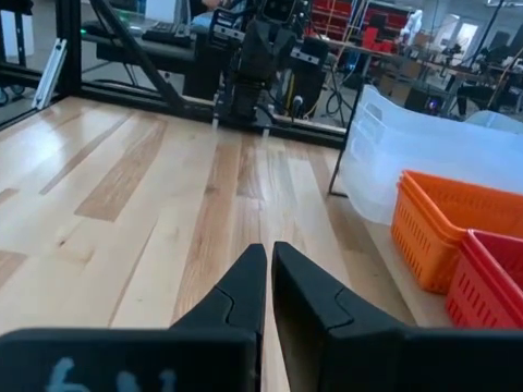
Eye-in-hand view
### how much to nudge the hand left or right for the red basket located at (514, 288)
Right by 16.6 cm

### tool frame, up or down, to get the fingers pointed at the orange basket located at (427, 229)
Down

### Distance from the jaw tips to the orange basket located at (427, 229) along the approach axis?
Around 18.7 cm

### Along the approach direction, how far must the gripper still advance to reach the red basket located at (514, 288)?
Around 9.3 cm

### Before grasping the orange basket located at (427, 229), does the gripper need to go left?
No

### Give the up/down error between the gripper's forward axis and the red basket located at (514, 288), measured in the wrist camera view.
Down by 7.7 cm

